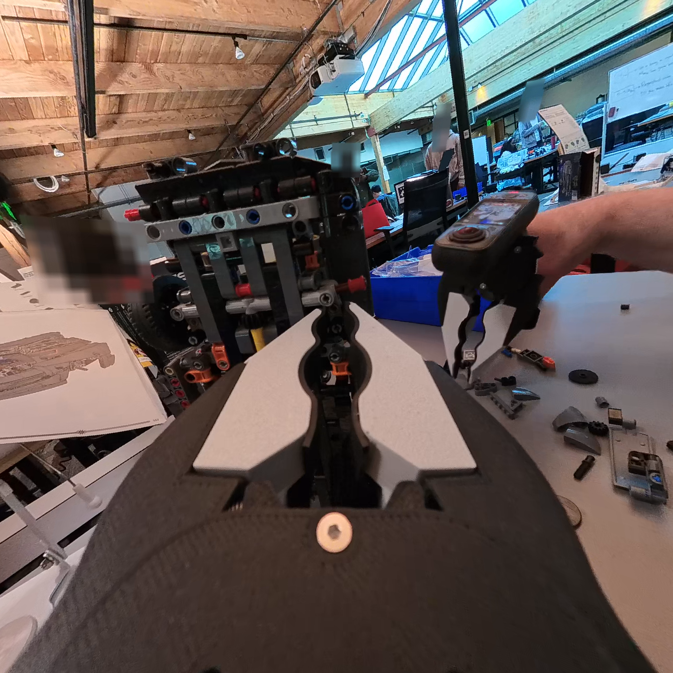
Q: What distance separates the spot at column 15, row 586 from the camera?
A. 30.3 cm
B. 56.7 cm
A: A.
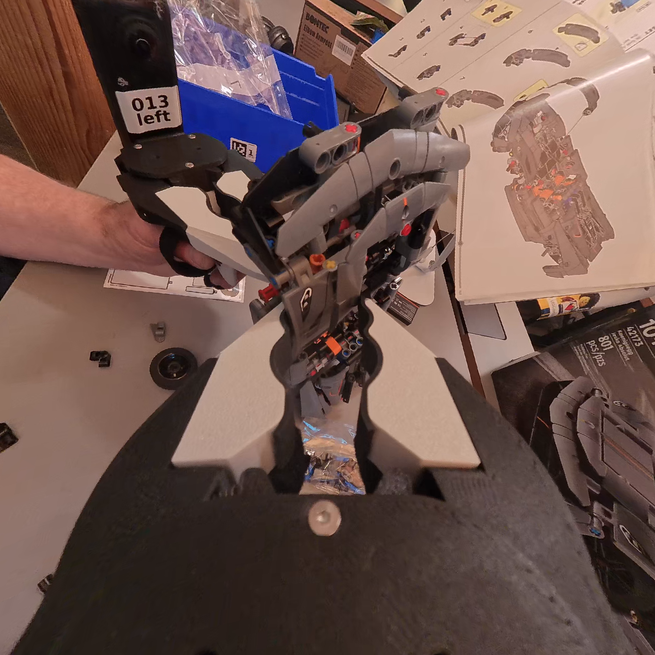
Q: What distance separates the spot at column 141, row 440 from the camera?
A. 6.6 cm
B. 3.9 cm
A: A.
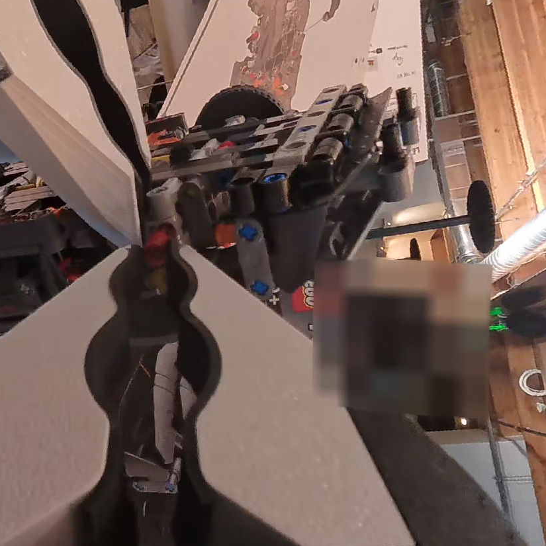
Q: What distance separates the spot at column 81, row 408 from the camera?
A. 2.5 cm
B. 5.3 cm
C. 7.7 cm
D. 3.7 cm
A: C.
